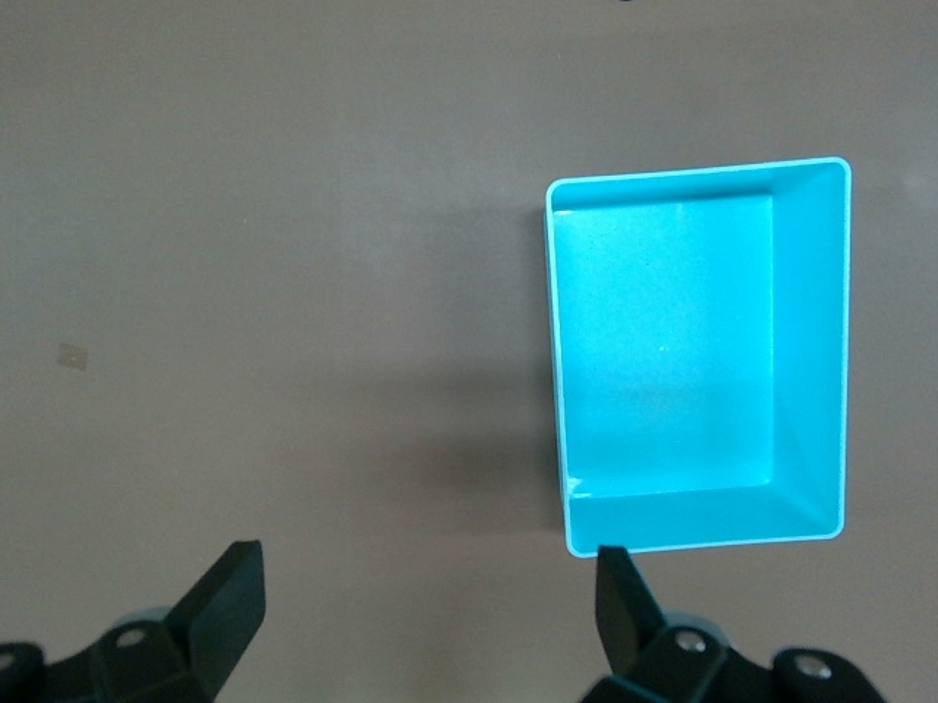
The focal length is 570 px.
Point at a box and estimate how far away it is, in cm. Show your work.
Position in the image: (704, 519)
Edge pixels: (696, 170), (718, 545)
Apparent span = sqrt((718 - 696)^2 + (545 - 170)^2) = 376 px
Physical span ≈ 32.3 cm
Depth = focal length * physical span / apparent span = 570 * 32.3 / 376 = 49.0 cm
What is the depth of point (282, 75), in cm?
52.8
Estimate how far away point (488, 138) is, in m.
0.535
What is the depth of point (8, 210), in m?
0.549
